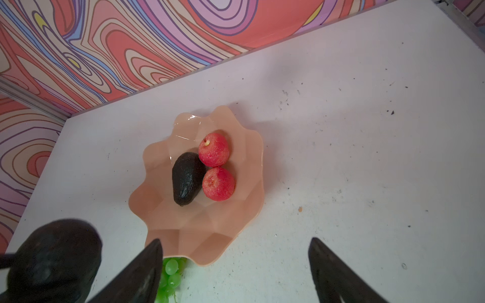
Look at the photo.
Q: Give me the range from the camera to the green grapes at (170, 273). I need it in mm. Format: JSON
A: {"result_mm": 250}
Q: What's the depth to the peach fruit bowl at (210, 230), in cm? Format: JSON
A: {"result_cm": 28}
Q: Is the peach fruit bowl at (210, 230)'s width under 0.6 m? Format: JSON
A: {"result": true}
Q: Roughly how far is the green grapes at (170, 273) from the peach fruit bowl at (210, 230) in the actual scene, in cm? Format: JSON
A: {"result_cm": 8}
